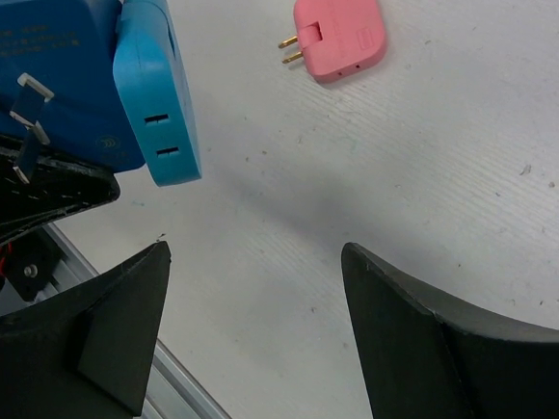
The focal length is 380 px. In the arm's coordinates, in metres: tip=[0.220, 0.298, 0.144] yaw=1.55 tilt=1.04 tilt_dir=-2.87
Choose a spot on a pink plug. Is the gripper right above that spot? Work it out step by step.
Pink plug: pixel (337, 16)
Spot straight below the gripper: (338, 248)
Offset right in the picture ≈ 0.009 m
Offset up in the picture ≈ 0.156 m
Picture right, in the arm's axes = (cos(yaw), sin(yaw)) = (cos(1.55), sin(1.55)) = (0.021, 1.000)
Picture up, in the arm's axes = (-sin(yaw), cos(yaw)) = (-1.000, 0.021)
Move = offset right · picture right + offset up · picture up = 0.009 · (0.021, 1.000) + 0.156 · (-1.000, 0.021) = (-0.156, 0.012) m
New position = tip + move = (0.220, 0.298) + (-0.156, 0.012) = (0.064, 0.310) m
Distance to move = √((-0.156)² + 0.012²) = 0.156 m
Lined up (within 0.02 m)? 0.156 ≥ 0.02, so no
